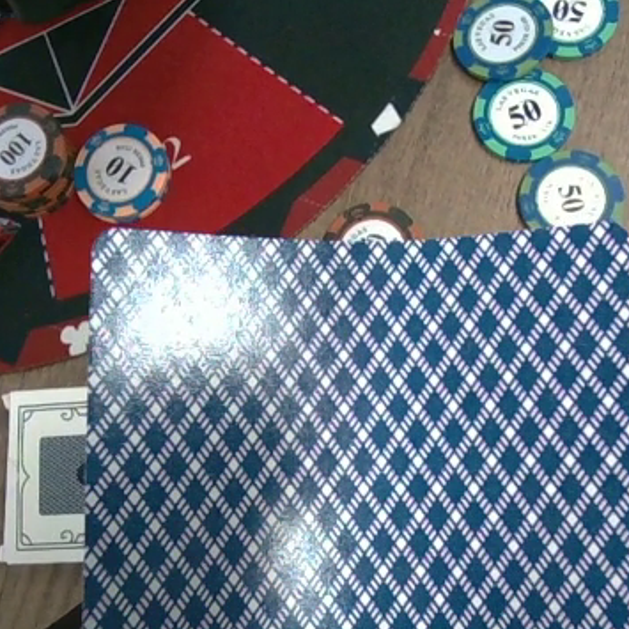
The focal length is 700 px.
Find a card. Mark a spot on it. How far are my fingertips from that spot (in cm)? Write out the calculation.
Where the fingertips would meet: pixel (369, 616), depth ≈ 9.5 cm
Card: pixel (45, 500), depth ≈ 25.4 cm
Ahead = object depth - fingertip depth = 25.4 - 9.5 = 15.9 cm
Right of the fingertips ≈ -11.8 cm
Down from the fingertips ≈ 1.6 cm
Straight-line distance = sqrt(ahead^2 + right^2 + down^2) = sqrt(15.9^2 + (-11.8)^2 + 1.6^2) = 19.9 cm
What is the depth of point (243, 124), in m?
0.287
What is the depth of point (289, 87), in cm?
28.8
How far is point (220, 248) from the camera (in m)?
0.076
